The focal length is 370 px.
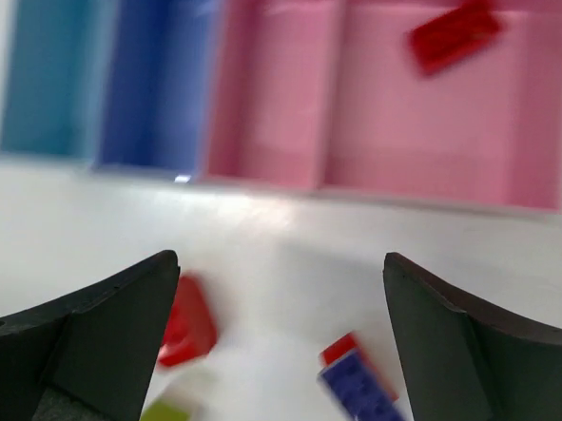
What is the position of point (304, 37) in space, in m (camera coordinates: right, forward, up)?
(0.020, 0.304, 0.142)

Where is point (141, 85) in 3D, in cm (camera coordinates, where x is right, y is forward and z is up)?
(-11.2, 30.1, 10.1)

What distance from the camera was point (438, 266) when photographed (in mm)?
289

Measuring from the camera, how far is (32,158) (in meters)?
0.289

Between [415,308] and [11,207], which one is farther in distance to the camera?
[11,207]

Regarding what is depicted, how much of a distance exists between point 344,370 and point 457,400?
18.4 centimetres

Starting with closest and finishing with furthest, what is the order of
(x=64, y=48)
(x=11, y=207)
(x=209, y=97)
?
(x=209, y=97)
(x=64, y=48)
(x=11, y=207)

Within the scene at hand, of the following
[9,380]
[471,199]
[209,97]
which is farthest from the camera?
[471,199]

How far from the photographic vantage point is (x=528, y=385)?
0.184ft

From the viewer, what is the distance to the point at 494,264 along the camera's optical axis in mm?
283

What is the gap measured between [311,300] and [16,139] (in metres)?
0.253

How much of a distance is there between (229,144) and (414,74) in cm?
15.6

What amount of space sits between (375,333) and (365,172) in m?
0.128

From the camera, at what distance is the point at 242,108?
0.308 m

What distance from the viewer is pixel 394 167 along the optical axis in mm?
292

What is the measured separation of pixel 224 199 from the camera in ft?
1.026

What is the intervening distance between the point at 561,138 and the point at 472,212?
87 millimetres

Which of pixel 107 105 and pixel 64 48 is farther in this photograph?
pixel 64 48

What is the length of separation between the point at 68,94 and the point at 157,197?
11.9 centimetres

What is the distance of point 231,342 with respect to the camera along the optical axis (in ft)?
1.017

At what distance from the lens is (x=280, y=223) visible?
306 mm

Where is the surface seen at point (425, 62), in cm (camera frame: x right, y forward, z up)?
(11.0, 27.8, 11.3)

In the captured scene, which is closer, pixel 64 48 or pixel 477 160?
pixel 477 160
